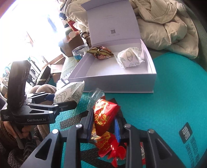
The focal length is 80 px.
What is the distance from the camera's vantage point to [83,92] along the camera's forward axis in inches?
9.37

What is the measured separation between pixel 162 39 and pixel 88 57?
321mm

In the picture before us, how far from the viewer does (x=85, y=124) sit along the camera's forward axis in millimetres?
81

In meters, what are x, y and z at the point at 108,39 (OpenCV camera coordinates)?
(0.024, -0.212, 0.299)

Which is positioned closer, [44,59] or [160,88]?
[160,88]

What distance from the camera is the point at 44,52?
77.90 inches

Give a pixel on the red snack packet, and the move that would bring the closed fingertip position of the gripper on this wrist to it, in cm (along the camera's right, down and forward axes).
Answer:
(105,115), offset (0.2, -0.3, -3.3)

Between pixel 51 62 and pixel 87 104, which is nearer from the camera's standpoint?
pixel 87 104

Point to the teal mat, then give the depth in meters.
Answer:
(168, 103), 0.138 meters

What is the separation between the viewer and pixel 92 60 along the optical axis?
32.5cm

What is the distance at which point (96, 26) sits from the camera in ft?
0.939

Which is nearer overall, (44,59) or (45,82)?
(45,82)

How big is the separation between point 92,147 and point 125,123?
0.365ft

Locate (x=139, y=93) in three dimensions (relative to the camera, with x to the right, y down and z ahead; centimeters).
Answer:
(8.9, 1.2, 18.0)

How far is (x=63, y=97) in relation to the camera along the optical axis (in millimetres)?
151

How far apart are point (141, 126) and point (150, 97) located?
73 mm

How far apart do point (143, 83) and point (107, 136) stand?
124 millimetres

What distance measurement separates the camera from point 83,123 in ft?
0.272

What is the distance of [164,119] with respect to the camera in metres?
0.124
